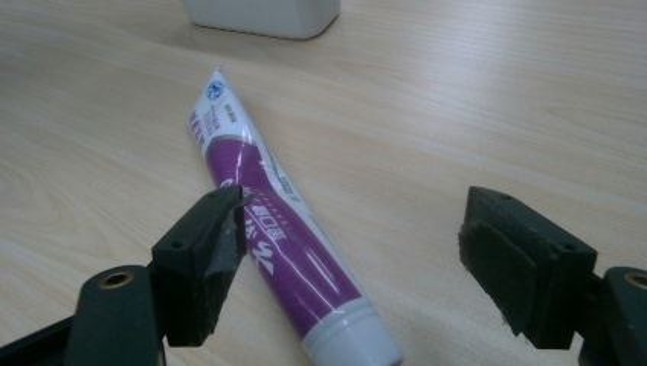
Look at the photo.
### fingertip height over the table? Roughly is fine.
56 millimeters

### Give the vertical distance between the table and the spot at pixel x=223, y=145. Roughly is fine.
31 millimeters

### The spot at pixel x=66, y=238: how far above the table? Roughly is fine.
0 millimeters

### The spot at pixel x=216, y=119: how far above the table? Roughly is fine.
30 millimeters

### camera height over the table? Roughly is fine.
151 millimeters

